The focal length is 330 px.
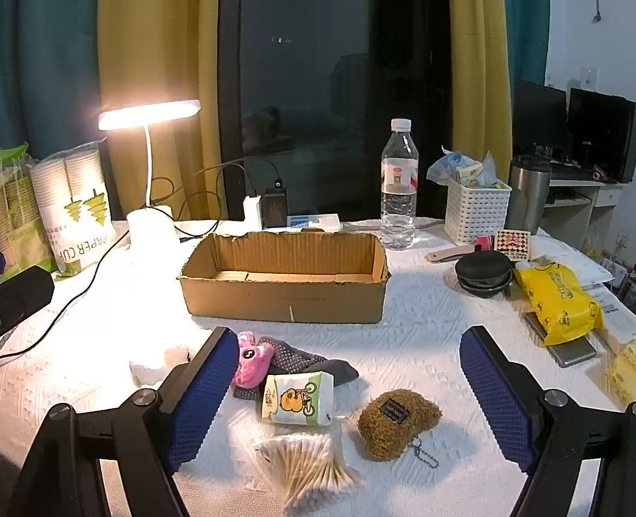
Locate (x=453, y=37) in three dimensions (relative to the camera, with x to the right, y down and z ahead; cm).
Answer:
(42.5, -71.6, 83.4)

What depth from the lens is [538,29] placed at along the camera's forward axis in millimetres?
1067

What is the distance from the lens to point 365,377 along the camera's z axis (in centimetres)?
33.5

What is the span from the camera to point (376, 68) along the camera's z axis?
964 mm

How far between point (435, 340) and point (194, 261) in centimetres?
33.9

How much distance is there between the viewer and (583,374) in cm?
27.8

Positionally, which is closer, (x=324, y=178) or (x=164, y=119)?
(x=164, y=119)

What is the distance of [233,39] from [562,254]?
95.3 centimetres

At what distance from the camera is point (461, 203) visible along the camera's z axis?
539 mm

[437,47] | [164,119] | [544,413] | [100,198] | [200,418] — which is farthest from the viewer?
[437,47]

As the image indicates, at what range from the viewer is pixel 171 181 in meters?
0.72

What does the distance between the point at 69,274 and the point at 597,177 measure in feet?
6.50

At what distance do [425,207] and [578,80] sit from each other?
4.782ft

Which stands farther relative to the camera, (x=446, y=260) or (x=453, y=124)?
(x=453, y=124)

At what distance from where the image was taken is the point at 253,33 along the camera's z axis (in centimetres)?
78.5

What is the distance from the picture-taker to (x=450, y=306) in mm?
426

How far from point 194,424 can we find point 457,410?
28.3 centimetres

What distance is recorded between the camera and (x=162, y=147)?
2.215 ft

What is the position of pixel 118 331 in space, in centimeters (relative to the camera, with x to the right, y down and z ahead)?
(-27.8, 10.3, 39.3)

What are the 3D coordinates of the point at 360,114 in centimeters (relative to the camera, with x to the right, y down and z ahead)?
(13.6, -47.6, 102.2)

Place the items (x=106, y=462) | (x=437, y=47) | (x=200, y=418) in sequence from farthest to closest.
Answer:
(x=437, y=47)
(x=106, y=462)
(x=200, y=418)

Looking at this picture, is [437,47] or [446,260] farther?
[437,47]

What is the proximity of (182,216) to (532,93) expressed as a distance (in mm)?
1598
